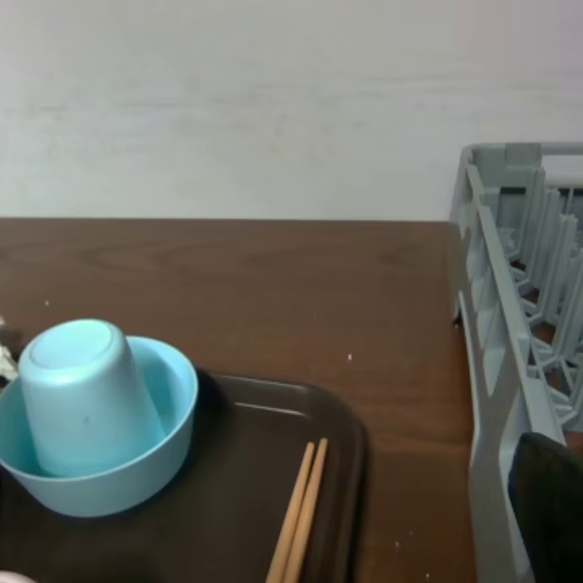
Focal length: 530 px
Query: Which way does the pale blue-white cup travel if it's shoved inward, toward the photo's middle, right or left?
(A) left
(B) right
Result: B
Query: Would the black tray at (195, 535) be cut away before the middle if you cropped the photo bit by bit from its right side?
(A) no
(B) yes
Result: A
